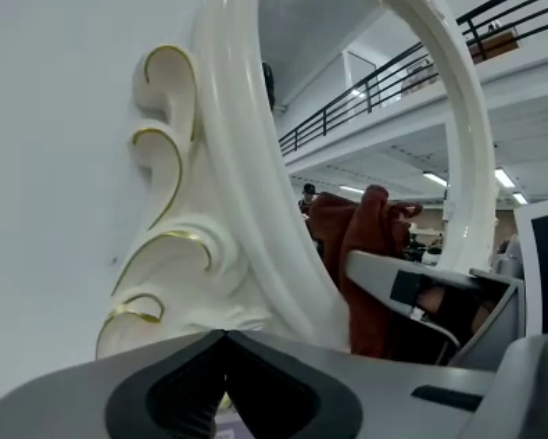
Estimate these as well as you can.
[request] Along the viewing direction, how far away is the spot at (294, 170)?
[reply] Approximately 216.3 inches
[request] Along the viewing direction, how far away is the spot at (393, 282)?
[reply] Approximately 4.8 inches
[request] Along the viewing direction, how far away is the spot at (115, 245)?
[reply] Approximately 4.6 inches
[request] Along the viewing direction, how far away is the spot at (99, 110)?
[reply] Approximately 4.2 inches
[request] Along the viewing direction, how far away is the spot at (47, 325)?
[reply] Approximately 3.6 inches
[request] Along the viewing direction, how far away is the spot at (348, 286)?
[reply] Approximately 6.3 inches
